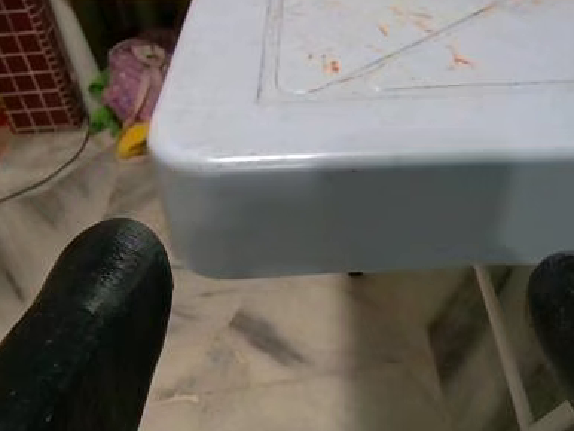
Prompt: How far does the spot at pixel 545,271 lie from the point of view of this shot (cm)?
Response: The spot at pixel 545,271 sits about 9.7cm away.

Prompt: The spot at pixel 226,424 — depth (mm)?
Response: I'd estimate 911mm.

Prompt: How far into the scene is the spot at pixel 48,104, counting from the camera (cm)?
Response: It's about 150.9cm away.

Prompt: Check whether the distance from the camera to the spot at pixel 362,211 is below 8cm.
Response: No

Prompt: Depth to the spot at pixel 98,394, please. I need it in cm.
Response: Roughly 7.0cm.

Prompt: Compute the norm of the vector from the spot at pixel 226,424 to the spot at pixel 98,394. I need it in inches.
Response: About 35.3in, straight-line.

